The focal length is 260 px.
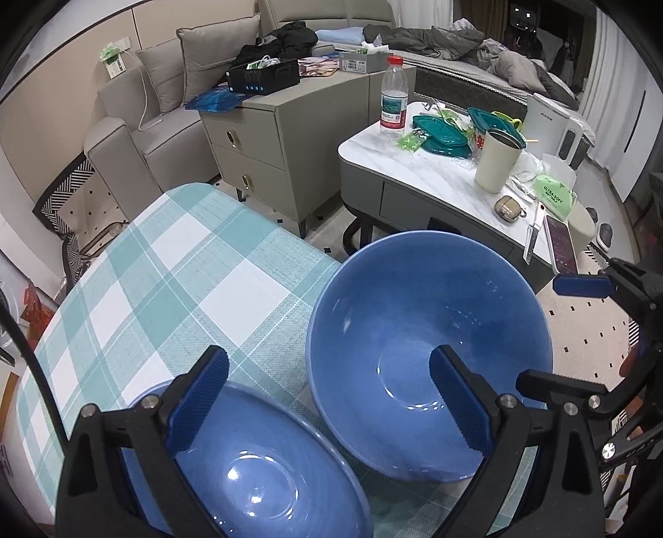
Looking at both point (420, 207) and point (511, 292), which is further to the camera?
point (420, 207)

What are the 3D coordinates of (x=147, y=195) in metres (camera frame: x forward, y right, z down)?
(0.788, -0.728, -0.320)

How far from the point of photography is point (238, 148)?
2.083ft

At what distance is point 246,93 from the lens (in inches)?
19.58

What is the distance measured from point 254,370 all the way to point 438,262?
0.178 m

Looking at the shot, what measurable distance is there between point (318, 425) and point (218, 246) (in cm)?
22.5

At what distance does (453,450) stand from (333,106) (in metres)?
0.687

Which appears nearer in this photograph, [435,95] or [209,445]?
[209,445]

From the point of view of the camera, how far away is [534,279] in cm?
39.7

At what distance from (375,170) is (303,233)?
1.321 ft

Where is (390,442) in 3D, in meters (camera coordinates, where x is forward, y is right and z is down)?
(0.127, 0.036, 0.101)

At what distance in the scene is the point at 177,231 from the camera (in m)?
0.305

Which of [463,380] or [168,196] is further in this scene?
[168,196]

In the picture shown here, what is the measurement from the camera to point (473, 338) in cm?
18.1

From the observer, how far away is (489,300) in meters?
0.170

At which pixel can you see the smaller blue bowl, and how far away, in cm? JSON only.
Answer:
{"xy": [257, 475], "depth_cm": 13.6}

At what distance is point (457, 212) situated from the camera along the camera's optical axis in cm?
43.0

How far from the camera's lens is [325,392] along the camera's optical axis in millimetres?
124
